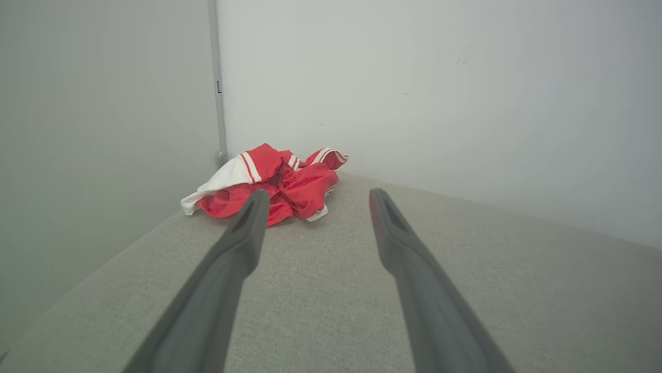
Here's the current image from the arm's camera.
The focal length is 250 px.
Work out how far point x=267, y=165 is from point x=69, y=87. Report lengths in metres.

0.408

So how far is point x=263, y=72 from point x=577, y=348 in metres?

0.811

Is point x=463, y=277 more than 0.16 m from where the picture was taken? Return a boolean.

true

